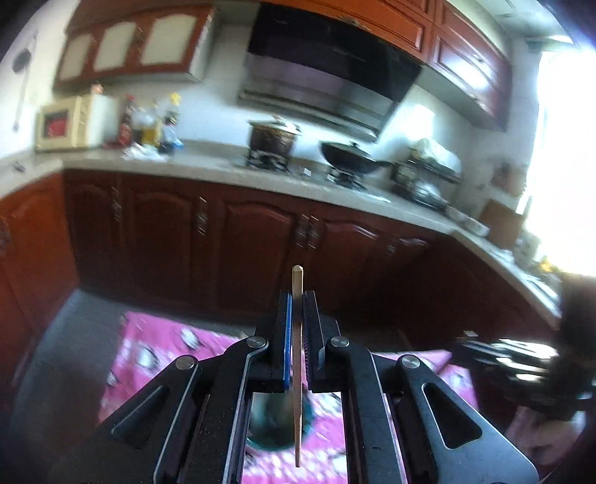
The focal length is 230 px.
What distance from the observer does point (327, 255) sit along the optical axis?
0.994 meters

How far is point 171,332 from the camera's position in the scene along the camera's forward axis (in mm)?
393

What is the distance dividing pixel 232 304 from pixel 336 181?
0.772m

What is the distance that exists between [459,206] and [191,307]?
6.347 feet

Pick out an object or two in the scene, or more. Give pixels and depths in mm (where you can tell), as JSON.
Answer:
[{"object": "utensil cup", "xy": [273, 421], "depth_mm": 274}, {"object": "pink penguin cloth", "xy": [168, 346], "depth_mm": 370}, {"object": "pale wooden chopstick", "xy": [298, 372]}]

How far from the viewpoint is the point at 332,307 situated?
115.3 centimetres

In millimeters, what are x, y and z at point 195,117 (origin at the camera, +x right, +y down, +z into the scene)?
(-579, -736, 1104)

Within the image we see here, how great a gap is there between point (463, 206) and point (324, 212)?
1316mm

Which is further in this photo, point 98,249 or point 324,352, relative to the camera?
point 98,249

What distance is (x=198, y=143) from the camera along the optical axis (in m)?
1.161

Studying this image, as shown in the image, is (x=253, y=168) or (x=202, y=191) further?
(x=253, y=168)

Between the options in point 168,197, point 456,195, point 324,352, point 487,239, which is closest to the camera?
point 324,352

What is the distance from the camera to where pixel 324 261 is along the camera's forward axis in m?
1.009

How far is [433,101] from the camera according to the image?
119.1 centimetres

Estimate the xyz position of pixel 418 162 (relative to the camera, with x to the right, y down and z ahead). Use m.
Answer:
(0.773, -0.505, 1.227)

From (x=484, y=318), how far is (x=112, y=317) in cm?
183.2

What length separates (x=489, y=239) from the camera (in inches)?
44.37

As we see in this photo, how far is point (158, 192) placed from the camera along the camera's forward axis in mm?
753
